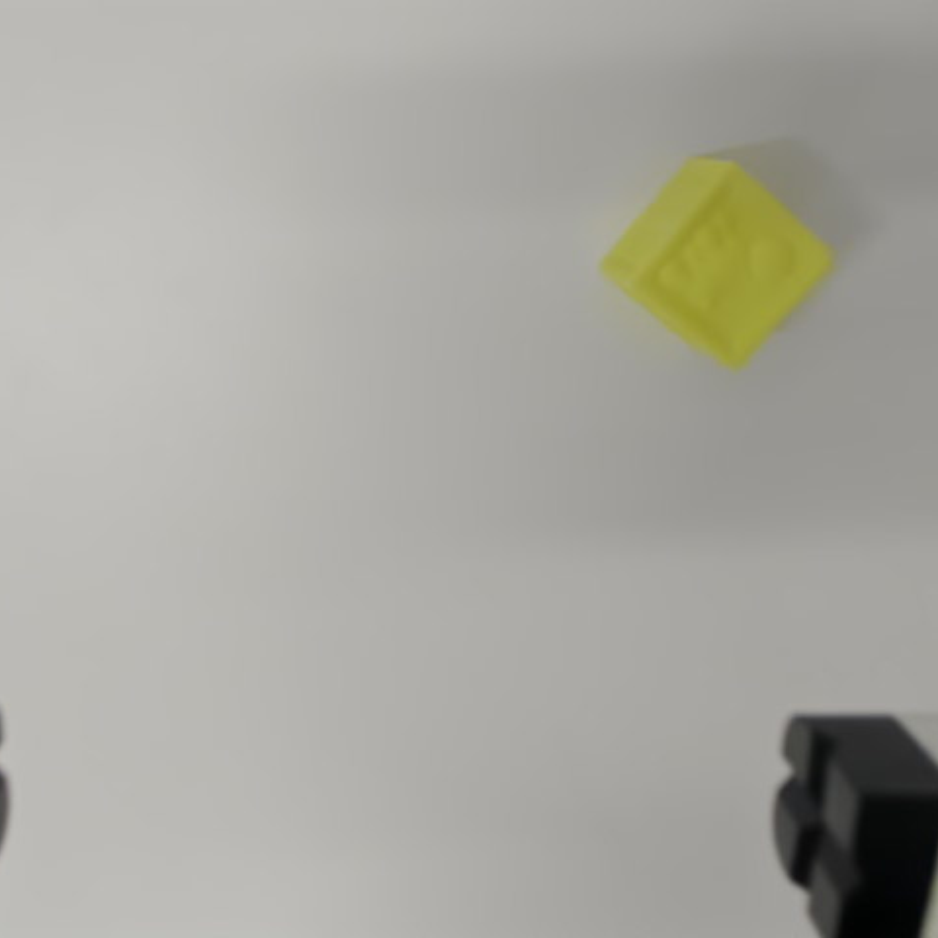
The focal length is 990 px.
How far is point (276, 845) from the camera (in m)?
0.494
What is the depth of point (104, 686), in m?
0.466
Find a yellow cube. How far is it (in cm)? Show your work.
Pixel: (722, 262)
Endpoints: (651, 202), (785, 320)
Size in pixels = sqrt((785 - 651)**2 + (320 - 202)**2) = 179 px
Physical size ~ 6.7 cm
Distance from the camera = focal length * physical size / size in pixels = 990 * 6.7 / 179 = 37.1 cm
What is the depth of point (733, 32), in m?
0.378
